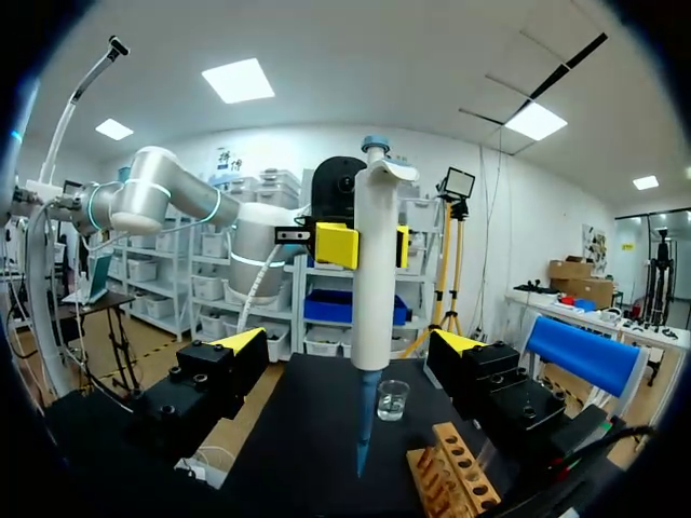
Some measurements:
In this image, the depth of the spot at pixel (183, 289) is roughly 2.10 metres.
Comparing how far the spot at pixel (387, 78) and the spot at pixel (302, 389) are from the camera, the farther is the spot at pixel (387, 78).
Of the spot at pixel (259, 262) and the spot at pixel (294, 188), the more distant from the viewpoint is the spot at pixel (294, 188).
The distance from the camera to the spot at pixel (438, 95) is 1.66 metres.
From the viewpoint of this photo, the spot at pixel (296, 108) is 2.08 metres away.
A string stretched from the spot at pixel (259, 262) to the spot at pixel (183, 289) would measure 2.56 metres.
